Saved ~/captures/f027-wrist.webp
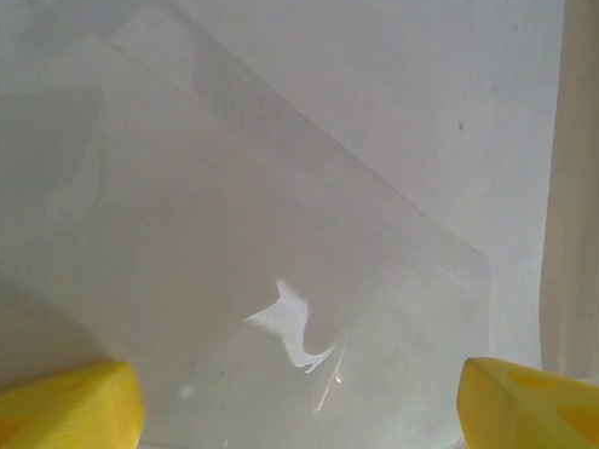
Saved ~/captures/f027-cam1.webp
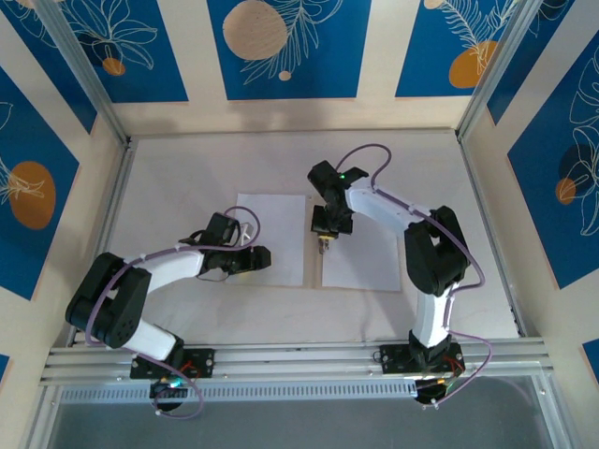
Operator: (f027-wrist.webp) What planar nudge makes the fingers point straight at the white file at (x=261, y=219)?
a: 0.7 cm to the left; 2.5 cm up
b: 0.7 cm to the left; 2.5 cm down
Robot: a
